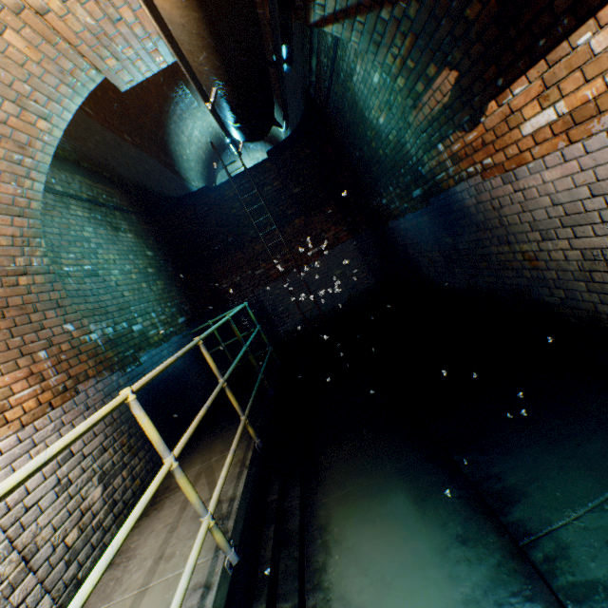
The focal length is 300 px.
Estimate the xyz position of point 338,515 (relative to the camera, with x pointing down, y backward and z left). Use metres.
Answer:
(2.14, -3.07, -0.35)

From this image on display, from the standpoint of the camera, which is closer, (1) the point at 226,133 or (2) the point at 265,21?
(1) the point at 226,133

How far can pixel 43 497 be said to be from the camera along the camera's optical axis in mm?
2432

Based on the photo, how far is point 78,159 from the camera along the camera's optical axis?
542cm

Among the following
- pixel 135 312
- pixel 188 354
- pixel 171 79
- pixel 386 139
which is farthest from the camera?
pixel 171 79

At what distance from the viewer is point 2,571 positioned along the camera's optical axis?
1936mm

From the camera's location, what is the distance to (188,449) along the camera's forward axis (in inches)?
152

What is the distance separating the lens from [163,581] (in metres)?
2.01

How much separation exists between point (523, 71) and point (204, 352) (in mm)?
3320

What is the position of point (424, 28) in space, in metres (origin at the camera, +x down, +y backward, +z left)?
(-2.10, -2.32, -0.92)

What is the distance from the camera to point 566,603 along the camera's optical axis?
1656 mm

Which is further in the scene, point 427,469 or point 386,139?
point 386,139

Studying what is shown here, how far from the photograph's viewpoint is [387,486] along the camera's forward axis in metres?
3.11

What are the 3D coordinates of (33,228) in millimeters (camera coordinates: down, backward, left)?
(-757, -3047, 2709)

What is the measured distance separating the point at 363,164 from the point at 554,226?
4.10m

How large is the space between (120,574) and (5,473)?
3.76 ft

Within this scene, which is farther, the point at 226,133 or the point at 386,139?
the point at 386,139

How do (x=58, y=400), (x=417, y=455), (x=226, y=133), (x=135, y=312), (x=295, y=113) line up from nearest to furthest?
(x=226, y=133) → (x=58, y=400) → (x=417, y=455) → (x=135, y=312) → (x=295, y=113)

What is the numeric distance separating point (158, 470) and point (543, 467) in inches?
154

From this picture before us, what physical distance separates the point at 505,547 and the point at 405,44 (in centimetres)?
396

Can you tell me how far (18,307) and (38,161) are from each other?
4.58 ft

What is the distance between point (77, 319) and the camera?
3.52m

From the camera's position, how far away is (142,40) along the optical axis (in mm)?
2631
